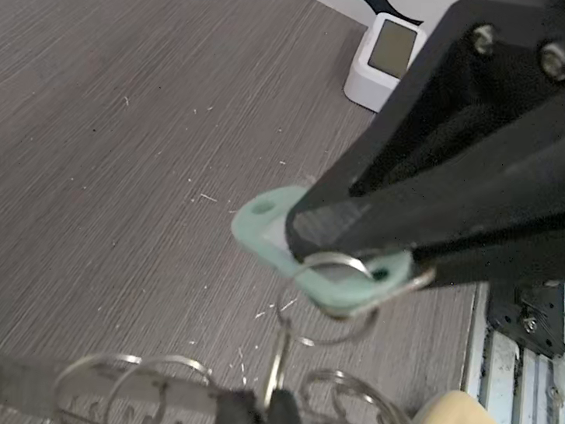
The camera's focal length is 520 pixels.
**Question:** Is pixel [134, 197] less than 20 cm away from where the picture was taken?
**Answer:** No.

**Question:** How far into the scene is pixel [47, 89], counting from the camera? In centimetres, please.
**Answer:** Around 50.9 cm.

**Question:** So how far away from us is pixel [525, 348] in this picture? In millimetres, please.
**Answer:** Its depth is about 515 mm.

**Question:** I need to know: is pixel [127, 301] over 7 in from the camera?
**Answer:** Yes.

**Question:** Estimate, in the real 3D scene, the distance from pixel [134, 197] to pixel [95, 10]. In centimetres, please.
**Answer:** About 25.8 cm, straight-line.

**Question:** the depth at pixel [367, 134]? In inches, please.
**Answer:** 4.7 in from the camera.

